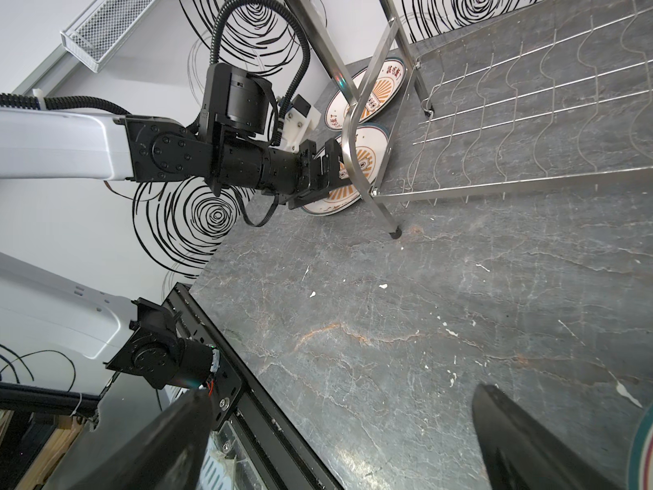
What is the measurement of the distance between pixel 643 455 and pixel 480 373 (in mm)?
101

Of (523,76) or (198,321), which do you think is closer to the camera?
(523,76)

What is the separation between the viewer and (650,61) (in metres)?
0.281

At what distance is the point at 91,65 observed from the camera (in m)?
0.487

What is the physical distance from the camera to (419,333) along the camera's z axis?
0.292 m

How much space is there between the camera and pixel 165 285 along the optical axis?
2.286 feet

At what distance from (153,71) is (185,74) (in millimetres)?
62

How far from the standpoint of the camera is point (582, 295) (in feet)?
0.735

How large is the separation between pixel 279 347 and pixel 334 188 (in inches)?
8.96

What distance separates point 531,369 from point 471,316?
63 mm

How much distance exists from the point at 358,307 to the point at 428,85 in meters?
0.414

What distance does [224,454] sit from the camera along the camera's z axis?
0.360m

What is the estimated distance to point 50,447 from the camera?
60.0 centimetres

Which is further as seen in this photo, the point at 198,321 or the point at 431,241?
the point at 198,321

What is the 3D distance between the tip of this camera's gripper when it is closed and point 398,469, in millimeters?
215

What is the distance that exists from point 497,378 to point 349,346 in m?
0.159

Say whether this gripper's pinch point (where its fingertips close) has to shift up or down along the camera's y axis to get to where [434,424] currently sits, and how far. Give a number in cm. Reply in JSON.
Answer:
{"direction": "down", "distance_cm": 10.3}

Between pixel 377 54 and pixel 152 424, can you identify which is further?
pixel 377 54

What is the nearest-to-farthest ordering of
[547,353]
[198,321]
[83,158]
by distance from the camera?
[547,353] → [83,158] → [198,321]

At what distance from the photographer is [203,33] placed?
63.5 cm

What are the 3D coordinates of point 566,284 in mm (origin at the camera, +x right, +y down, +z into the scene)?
(216, 33, 234)

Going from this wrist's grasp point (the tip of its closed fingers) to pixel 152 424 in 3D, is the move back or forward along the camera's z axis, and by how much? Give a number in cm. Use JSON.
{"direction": "back", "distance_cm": 1.8}

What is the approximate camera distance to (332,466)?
0.921 feet

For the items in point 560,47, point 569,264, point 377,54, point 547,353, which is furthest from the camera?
point 560,47

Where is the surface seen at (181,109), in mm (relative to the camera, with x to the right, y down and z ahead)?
(-329, -288, 639)

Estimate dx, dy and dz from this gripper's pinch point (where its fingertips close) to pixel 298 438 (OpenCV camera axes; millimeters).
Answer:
(-36, 158, 222)

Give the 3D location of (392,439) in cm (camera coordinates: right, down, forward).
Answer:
(6.4, 17.5, 25.9)
